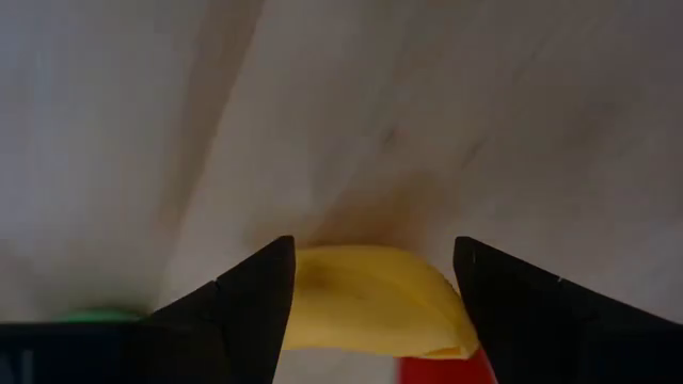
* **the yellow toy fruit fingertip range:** 0.015m
